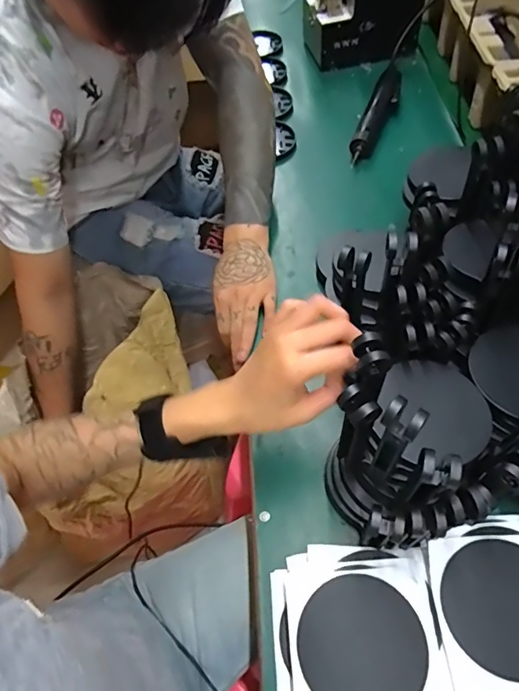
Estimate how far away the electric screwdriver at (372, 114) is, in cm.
74.9
